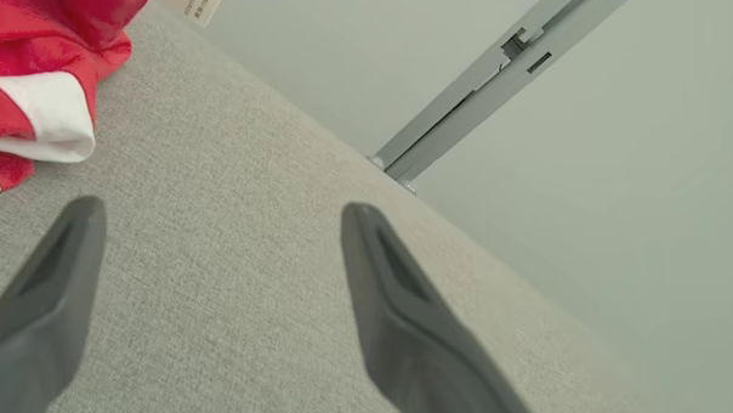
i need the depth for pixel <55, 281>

0.08 metres.

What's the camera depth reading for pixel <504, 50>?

0.86 metres.

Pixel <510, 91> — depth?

0.89 metres.

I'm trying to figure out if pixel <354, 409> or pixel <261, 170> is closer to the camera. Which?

Pixel <354, 409>.

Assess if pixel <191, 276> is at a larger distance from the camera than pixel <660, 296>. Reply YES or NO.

NO.

